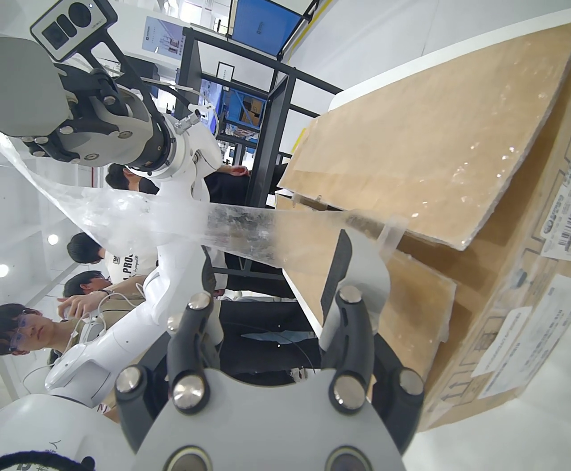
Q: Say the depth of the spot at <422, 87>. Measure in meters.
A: 0.148 meters
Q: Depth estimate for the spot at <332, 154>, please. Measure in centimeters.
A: 24.2 centimeters
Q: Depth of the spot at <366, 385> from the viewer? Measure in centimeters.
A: 6.2 centimeters
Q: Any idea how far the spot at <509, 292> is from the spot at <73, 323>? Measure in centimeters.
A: 123.1 centimeters
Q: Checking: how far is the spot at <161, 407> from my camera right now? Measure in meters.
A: 0.064 meters
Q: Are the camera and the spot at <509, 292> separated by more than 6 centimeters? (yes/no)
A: Yes
